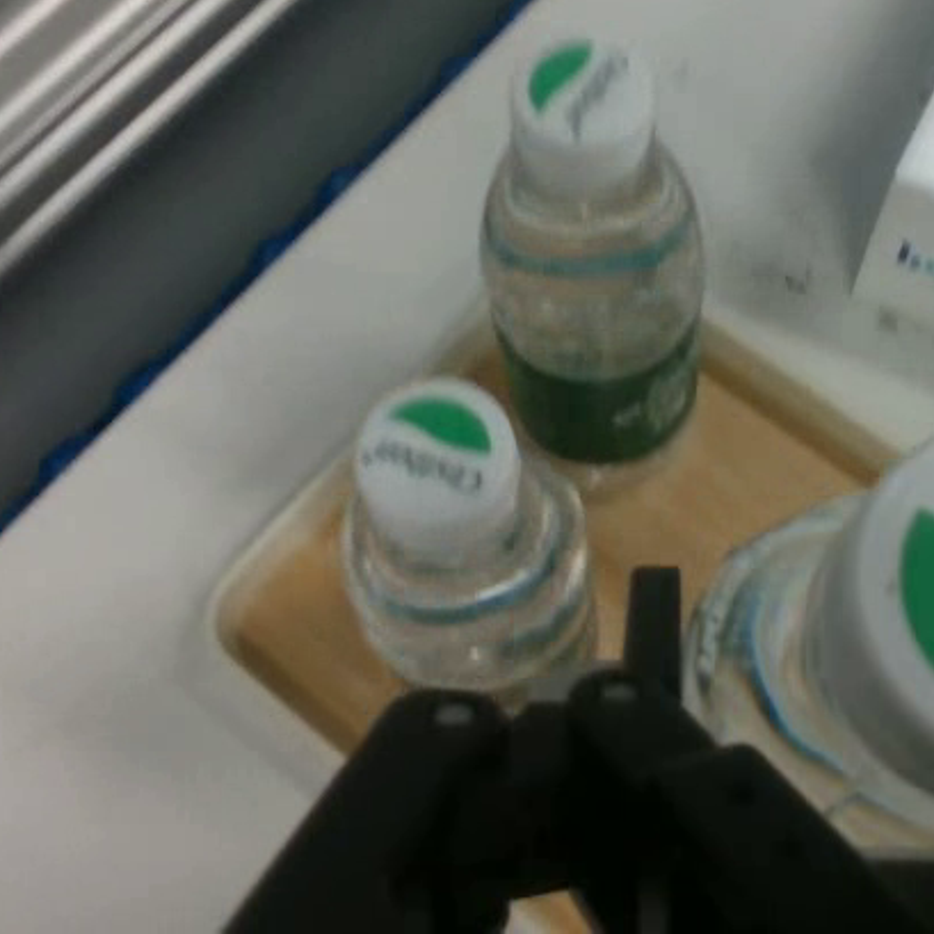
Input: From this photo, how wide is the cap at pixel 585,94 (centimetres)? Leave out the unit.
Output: 3.1
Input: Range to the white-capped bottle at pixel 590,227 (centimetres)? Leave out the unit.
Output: 32.4
